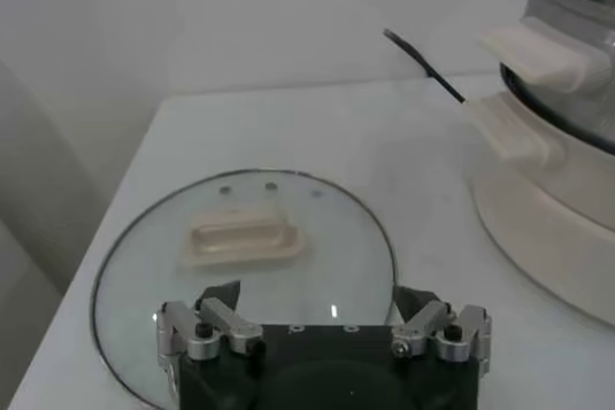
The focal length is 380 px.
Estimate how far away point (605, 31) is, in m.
0.225
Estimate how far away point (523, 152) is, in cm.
27.0
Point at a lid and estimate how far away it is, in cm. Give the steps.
Position in the image: (268, 229)
Opposite edges: (92, 332), (376, 218)
Apparent size = √((376 - 92)² + (332 - 218)²) = 306 px
Physical size ≈ 28.6 cm
Depth = focal length · physical size / apparent size = 380 · 28.6 / 306 = 35.5 cm
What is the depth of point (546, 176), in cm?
28.4
